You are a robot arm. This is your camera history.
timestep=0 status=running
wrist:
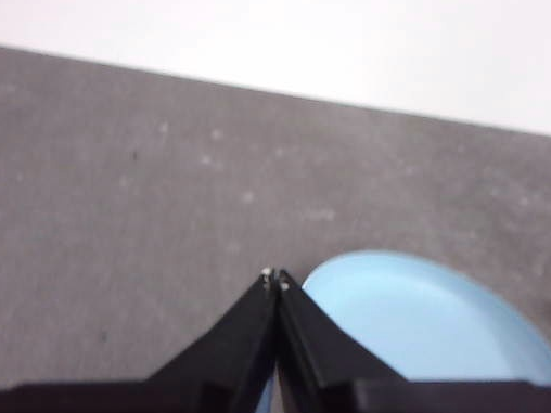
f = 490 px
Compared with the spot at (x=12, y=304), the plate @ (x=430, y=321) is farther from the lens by 75 millimetres.
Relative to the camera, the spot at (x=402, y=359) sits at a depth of 360 millimetres.
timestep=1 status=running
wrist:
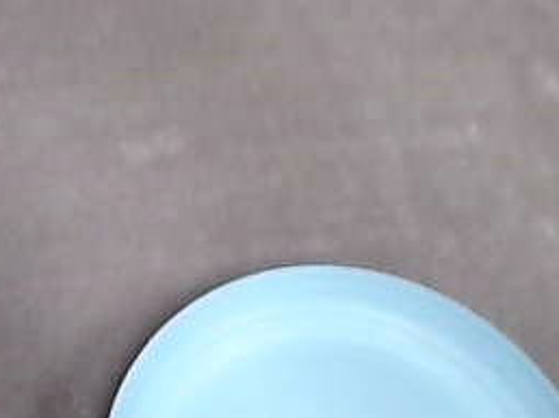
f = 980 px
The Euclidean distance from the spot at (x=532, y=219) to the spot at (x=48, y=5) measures 266 millimetres.
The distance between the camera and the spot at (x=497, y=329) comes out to 428 millimetres.
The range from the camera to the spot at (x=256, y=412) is 388 millimetres.
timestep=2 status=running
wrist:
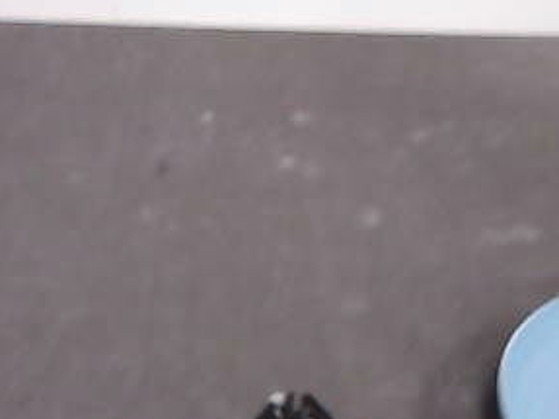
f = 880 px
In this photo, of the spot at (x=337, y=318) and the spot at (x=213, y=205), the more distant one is the spot at (x=213, y=205).
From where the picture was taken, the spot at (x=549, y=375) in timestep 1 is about 445 millimetres away.
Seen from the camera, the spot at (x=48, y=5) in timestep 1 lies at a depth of 504 millimetres.
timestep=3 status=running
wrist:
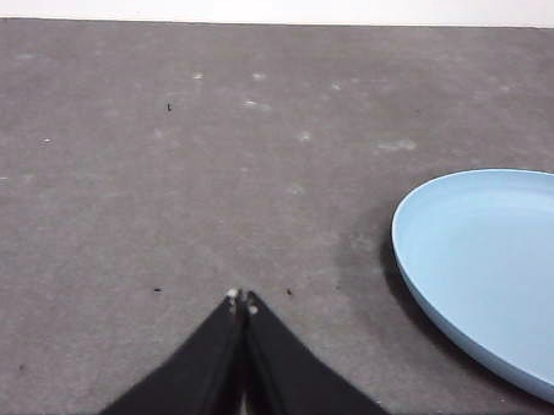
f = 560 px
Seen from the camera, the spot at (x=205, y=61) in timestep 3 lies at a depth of 607 millimetres.
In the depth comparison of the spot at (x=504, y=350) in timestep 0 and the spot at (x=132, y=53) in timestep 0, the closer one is the spot at (x=504, y=350) in timestep 0.
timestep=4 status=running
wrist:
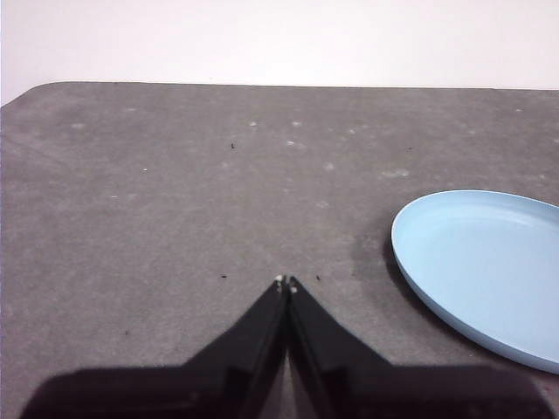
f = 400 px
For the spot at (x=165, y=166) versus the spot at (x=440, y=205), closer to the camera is the spot at (x=440, y=205).
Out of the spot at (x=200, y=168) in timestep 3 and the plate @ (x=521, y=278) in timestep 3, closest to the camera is the plate @ (x=521, y=278) in timestep 3.
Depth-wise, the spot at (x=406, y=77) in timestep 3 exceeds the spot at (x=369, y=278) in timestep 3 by 281 millimetres.
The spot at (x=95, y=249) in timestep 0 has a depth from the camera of 387 millimetres.
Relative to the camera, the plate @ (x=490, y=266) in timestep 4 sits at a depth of 320 millimetres.
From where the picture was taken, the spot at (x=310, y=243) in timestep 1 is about 456 millimetres away.
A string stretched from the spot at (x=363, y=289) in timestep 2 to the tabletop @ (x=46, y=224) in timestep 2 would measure 169 millimetres.
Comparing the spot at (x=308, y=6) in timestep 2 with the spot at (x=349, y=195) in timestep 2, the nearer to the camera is the spot at (x=349, y=195) in timestep 2.
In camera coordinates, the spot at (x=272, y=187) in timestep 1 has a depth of 471 millimetres.
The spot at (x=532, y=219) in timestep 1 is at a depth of 502 millimetres.
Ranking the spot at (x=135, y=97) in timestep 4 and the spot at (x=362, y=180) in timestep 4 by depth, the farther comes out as the spot at (x=135, y=97) in timestep 4.
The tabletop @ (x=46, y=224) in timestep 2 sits 463 millimetres from the camera.
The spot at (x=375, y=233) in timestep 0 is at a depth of 505 millimetres.
